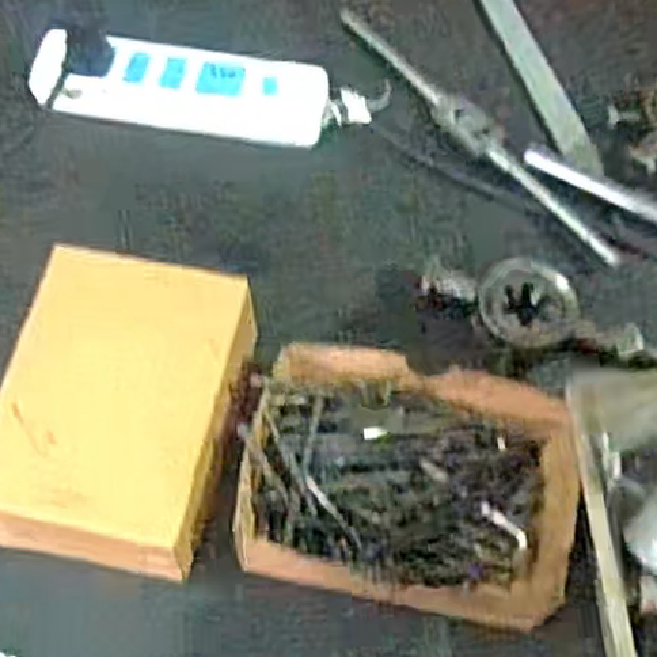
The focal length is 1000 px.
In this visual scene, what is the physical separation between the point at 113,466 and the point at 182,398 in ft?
0.170

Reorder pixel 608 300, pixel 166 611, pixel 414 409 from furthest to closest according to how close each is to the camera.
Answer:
pixel 608 300 → pixel 414 409 → pixel 166 611

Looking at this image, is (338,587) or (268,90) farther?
(268,90)

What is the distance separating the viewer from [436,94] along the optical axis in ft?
2.393

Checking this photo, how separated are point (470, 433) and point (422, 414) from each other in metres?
0.028

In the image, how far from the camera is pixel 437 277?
620mm

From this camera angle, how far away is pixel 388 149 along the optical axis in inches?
27.59

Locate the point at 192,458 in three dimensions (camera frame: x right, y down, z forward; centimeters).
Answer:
(-7.2, 6.8, 51.7)

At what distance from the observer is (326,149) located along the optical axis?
69.6cm

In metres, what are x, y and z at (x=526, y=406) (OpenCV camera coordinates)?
(0.110, 0.044, 0.571)

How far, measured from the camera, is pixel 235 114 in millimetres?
690

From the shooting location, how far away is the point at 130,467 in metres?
0.511

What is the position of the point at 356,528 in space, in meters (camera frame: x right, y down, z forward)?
(0.015, 0.107, 0.531)

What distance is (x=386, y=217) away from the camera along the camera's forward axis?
2.273 feet

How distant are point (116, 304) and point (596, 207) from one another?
1.087ft

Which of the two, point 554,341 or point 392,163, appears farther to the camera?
point 392,163

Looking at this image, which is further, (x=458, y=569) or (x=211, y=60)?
(x=211, y=60)

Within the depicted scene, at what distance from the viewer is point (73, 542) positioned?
0.493 metres

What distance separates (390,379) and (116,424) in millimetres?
157

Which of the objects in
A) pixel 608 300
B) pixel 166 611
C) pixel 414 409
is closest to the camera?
pixel 166 611

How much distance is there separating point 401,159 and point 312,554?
298 mm

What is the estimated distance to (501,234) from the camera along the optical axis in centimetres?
68.5

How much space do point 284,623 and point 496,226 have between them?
0.313m
